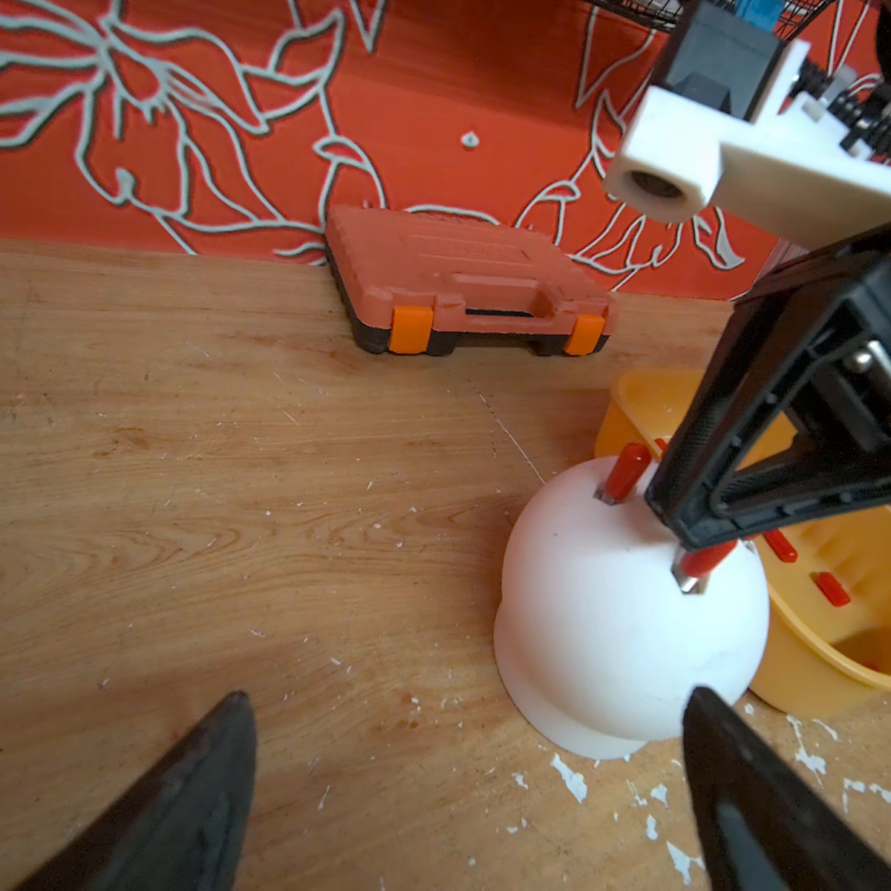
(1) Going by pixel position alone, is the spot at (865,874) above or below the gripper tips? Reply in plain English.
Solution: In the photo, the spot at (865,874) is below the gripper tips.
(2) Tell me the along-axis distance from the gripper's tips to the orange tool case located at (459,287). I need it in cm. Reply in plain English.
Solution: The gripper's remaining advance to be level with the orange tool case located at (459,287) is 39.4 centimetres.
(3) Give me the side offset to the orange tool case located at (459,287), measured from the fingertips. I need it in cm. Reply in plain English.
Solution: The lateral move that lines the hand up with the orange tool case located at (459,287) is 0.4 centimetres left.
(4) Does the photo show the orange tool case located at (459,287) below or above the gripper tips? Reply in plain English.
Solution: The orange tool case located at (459,287) appears above the gripper tips in the photo.
